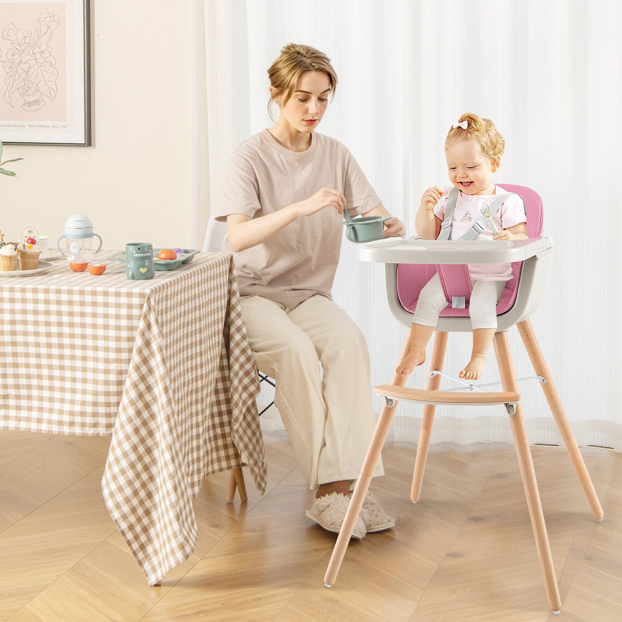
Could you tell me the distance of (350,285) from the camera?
2.84 m

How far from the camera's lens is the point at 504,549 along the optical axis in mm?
1922

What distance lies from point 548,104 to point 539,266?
3.68 feet

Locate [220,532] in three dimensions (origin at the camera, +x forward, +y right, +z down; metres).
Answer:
(2.02, -0.25, 0.61)

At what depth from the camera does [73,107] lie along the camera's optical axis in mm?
3026

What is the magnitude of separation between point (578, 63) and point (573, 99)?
119 mm

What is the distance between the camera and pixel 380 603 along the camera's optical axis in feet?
5.50

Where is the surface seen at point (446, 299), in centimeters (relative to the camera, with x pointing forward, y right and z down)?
(182, 33, -3)

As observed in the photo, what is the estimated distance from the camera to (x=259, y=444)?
2.11 meters

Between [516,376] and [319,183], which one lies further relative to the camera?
[516,376]

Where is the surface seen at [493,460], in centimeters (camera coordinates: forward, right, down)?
(255, 63, 52)

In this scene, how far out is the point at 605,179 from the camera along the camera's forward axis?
8.41 feet

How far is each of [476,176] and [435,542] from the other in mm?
961

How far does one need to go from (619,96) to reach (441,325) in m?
1.26

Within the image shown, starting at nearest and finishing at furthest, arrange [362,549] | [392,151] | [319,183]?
[362,549] → [319,183] → [392,151]

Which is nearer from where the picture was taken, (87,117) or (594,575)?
(594,575)

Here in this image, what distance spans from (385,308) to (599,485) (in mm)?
967

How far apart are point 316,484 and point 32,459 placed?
43.8 inches

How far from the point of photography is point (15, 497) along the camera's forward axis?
7.31 ft

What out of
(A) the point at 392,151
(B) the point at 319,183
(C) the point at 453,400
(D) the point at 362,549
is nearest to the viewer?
(C) the point at 453,400

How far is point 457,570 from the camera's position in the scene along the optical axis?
182 cm

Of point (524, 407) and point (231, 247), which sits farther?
point (524, 407)

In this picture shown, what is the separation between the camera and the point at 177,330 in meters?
1.75
